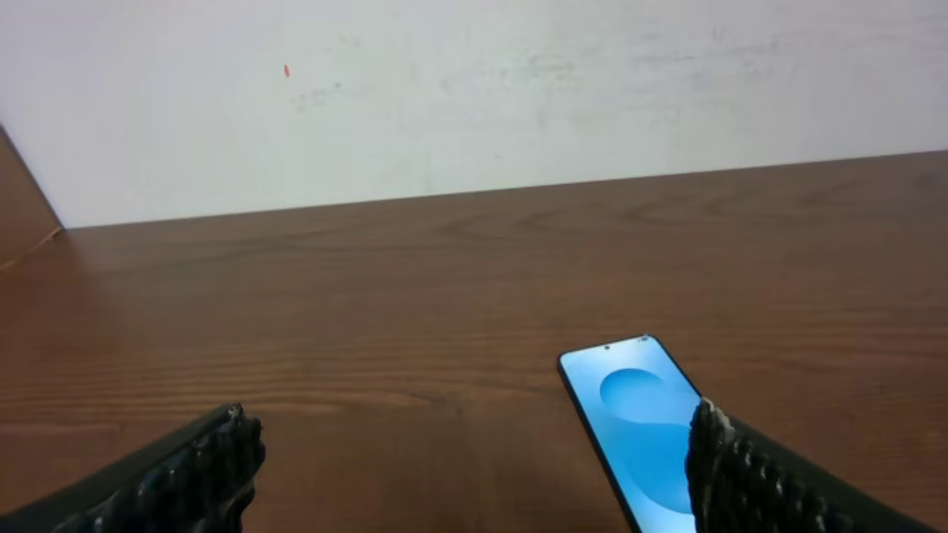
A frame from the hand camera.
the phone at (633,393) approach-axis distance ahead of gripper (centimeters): 16.5
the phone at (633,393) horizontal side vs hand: right
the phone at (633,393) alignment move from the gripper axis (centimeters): 9.8 right and 13.1 down
